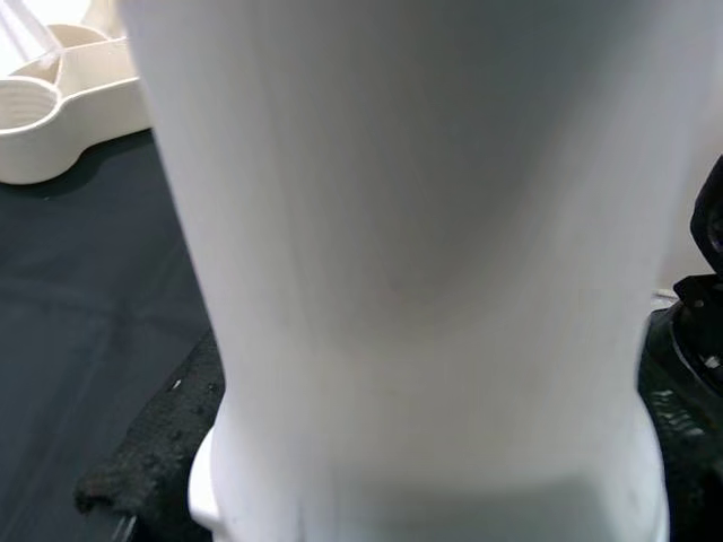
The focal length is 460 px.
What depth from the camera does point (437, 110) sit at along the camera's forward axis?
0.04 m

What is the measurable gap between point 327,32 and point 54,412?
0.696 ft

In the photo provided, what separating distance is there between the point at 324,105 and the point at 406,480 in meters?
0.04

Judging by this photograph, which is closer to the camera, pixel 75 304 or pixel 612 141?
pixel 612 141

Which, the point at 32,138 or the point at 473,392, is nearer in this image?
the point at 473,392

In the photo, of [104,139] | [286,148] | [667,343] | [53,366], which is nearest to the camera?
[286,148]

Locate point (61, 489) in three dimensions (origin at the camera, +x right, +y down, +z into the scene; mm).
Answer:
(-114, 84, 173)

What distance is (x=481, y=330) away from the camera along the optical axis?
4.5 cm

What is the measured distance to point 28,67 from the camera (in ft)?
0.94

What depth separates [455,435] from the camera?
48 millimetres

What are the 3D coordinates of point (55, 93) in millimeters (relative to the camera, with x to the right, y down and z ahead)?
(-184, -105, 274)

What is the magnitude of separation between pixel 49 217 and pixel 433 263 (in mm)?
275

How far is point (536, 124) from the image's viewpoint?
3.9 centimetres

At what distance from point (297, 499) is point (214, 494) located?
0.01 metres

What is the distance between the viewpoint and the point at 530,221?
0.139 feet

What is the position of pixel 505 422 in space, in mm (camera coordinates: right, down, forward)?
(15, 16, 48)

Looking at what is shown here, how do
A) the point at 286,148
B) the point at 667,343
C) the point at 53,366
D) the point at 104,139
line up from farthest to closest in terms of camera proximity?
the point at 104,139 > the point at 667,343 > the point at 53,366 > the point at 286,148

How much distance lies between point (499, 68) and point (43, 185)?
0.995 ft

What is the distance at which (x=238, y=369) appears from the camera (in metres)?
0.06

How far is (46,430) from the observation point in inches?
7.26

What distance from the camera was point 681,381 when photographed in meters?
0.23

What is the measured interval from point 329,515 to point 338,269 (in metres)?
0.03

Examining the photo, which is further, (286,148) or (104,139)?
(104,139)
